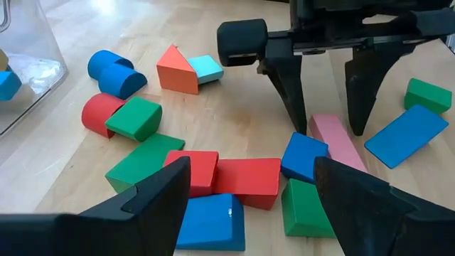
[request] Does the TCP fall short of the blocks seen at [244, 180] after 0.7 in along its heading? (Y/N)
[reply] Y
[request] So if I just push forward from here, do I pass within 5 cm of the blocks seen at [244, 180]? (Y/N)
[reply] Y
